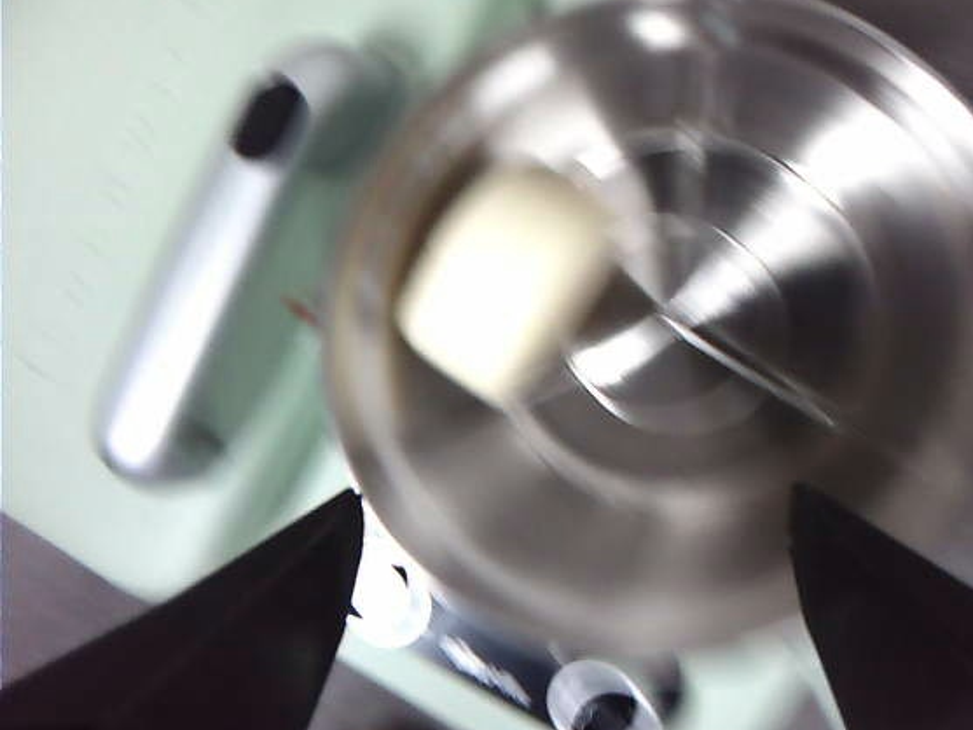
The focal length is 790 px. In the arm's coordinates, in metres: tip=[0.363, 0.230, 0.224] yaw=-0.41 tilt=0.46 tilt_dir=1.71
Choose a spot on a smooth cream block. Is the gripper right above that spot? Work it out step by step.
Smooth cream block: at (510, 269)
Spot straight below the gripper: (661, 437)
Error right in the image ≈ -0.030 m
Error up in the image ≈ 0.043 m
Image right, in the arm's axes = (cos(yaw), sin(yaw)) = (cos(-0.41), sin(-0.41)) = (0.917, -0.399)
Image up, in the arm's axes = (-sin(yaw), cos(yaw)) = (0.399, 0.917)
Move = error right × image right + error up × image up = -0.030 × (0.917, -0.399) + 0.043 × (0.399, 0.917) = (-0.010, 0.051) m
Target = tip + move = (0.363, 0.230) + (-0.010, 0.051) = (0.353, 0.281) m
Length of the move = √((-0.010)² + 0.051²) = 0.052 m
Lined up (within 0.02 m)? 0.052 ≥ 0.02, so no
